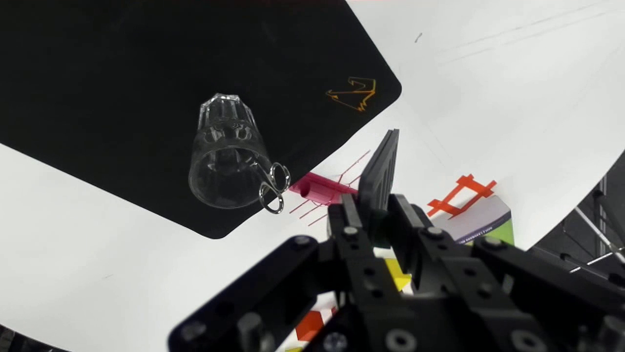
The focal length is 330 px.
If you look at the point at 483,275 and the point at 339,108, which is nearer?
the point at 483,275

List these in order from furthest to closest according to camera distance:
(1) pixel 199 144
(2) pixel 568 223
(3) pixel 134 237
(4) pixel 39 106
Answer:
(2) pixel 568 223 > (3) pixel 134 237 > (4) pixel 39 106 > (1) pixel 199 144

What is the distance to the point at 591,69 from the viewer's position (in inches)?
19.85

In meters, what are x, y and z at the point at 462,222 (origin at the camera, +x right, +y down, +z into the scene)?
(0.307, 0.092, 0.662)

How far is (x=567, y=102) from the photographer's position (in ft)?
1.77

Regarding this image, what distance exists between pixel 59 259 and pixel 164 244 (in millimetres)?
144

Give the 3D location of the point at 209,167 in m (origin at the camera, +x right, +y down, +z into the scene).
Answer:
(-0.102, -0.008, 0.351)

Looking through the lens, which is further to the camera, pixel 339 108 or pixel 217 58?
pixel 339 108

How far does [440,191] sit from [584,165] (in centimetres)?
32.3

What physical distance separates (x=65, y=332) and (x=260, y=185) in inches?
21.80

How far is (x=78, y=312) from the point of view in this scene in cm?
57.8

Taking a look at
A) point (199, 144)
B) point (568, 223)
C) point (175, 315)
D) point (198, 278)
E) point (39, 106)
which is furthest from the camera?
point (568, 223)

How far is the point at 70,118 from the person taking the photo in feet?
1.18

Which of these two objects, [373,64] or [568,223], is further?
[568,223]

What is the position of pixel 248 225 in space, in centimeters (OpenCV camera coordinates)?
(-9.5, 8.0, 54.1)

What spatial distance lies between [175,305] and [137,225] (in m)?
0.24

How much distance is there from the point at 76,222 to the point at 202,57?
0.29 metres

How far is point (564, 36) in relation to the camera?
1.483ft

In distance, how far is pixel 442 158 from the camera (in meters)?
0.55

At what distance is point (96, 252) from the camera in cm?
49.7

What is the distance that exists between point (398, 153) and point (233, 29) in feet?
0.99

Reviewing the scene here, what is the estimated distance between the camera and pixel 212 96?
38.2 centimetres

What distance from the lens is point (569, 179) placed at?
69.3 cm
